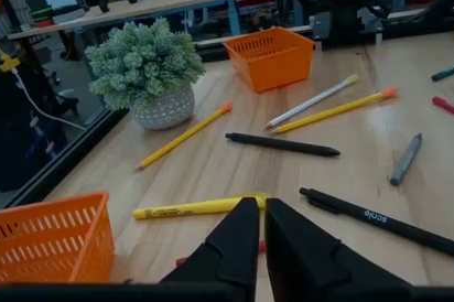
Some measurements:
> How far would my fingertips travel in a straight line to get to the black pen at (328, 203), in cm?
21.0 centimeters
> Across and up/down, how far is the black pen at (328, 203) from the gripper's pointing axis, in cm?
Right by 7.0 centimeters; down by 8.7 centimeters
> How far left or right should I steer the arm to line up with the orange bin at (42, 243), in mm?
Left by 175 millimeters
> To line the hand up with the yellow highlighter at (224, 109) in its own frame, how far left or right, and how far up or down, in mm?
Left by 27 millimeters; down by 57 millimeters
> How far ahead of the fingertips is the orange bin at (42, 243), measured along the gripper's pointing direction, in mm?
163 millimeters
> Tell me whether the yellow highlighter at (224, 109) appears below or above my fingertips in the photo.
Above
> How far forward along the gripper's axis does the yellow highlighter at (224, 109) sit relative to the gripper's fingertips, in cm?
41.0 centimeters
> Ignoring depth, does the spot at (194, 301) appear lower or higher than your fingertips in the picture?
Lower
